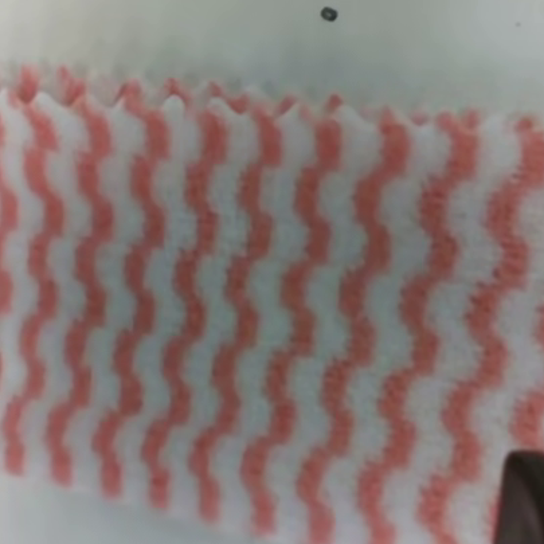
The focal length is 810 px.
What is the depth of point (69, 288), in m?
0.22
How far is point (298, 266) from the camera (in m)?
0.20
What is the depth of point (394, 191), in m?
0.19
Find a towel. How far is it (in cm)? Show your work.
Location: (284, 320)
Endpoints: (287, 543), (332, 97)
Size in the image = sqrt((332 - 287)^2 + (543 - 97)^2) = 448 px
Real size ≈ 10.9 cm
Depth = focal length * real size / size in the image = 810 * 10.9 / 448 = 19.7 cm
